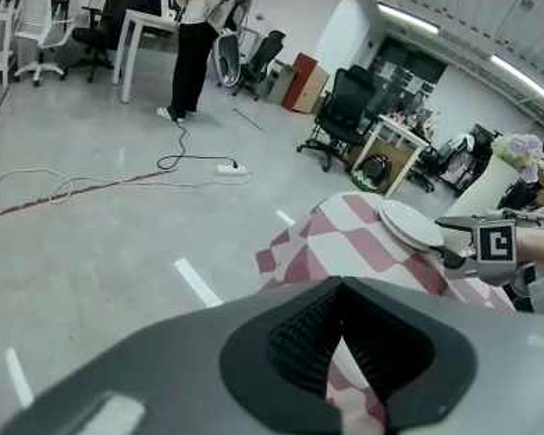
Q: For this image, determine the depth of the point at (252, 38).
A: 3198 millimetres
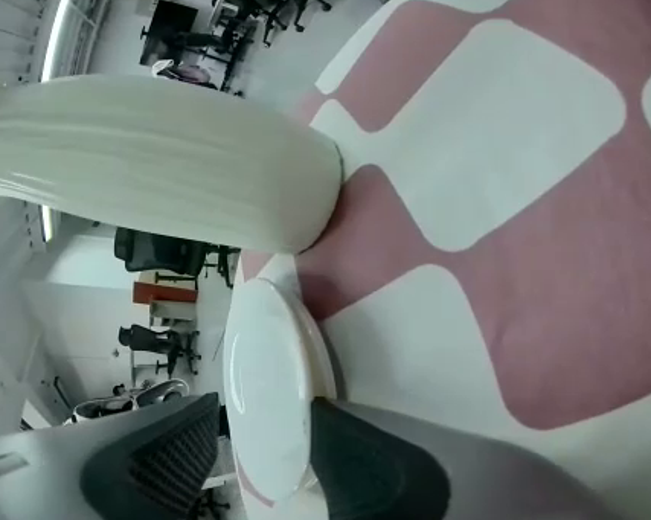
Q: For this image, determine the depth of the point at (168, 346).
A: 2455 millimetres
